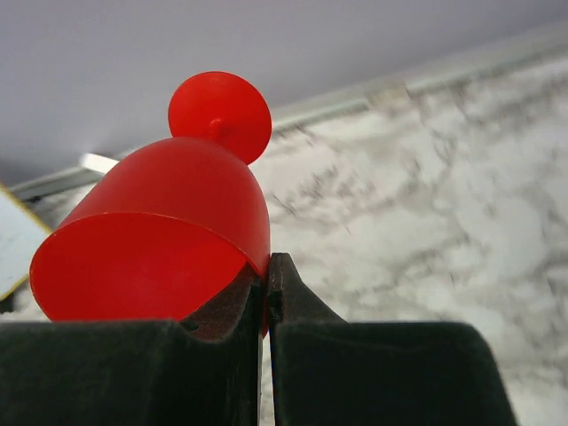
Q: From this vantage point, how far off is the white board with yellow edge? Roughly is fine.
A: about 60 cm
